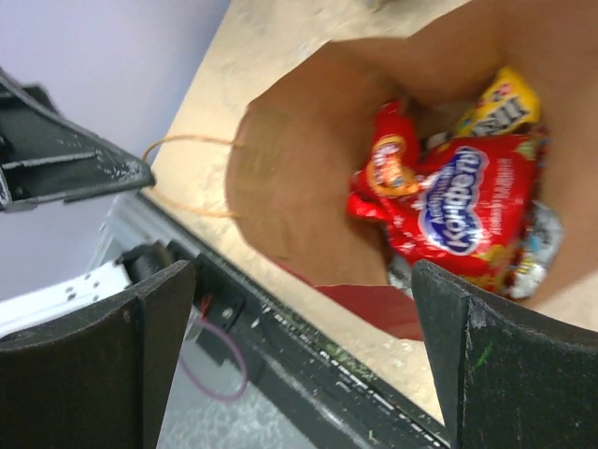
**Question:** For the slowest grab of the blue-white logo, should the gripper parked at the right or left edge of the picture be used?
**Answer:** left

**Question:** If the blue-white logo were knocked straight sideways toward the closer of the photo's left and right edges, which edge would it head for, right or left?
**Answer:** right

**Question:** If the screen darkens row by row starting at the top, which of the yellow packet near x=507, y=107 or the blue-white logo goes dark first?
**Answer:** the yellow packet

